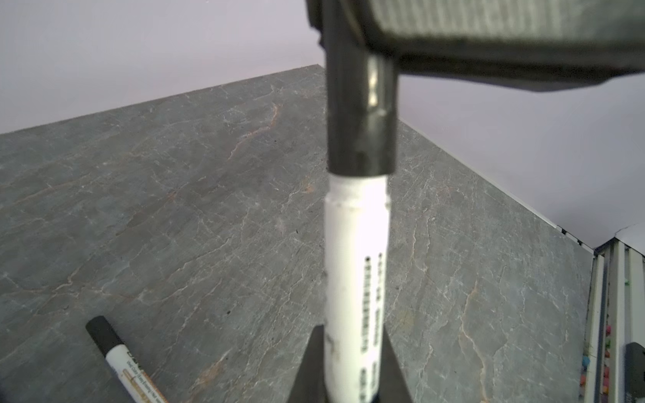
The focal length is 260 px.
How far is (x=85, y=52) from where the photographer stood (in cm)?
37.9

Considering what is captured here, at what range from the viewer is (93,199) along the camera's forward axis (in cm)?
33.2

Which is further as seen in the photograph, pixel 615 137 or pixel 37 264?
pixel 615 137

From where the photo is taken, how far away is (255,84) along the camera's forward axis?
0.559 m

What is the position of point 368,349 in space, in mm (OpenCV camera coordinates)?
(10, 29, 55)

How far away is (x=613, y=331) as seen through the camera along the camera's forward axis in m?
0.336

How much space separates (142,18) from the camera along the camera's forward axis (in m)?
0.397

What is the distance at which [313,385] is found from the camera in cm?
6.1

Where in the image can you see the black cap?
[360,126]

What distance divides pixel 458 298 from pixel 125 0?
23.09 inches

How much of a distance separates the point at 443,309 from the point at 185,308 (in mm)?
288

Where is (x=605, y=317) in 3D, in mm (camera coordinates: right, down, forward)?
(416, 160, 354)

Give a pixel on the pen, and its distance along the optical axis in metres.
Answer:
(354, 285), 0.051 metres

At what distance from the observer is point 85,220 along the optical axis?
0.314 meters

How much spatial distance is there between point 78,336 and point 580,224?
755 mm

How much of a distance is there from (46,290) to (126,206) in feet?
0.329

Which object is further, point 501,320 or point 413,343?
point 501,320

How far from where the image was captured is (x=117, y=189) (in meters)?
0.345

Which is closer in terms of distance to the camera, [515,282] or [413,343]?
[413,343]
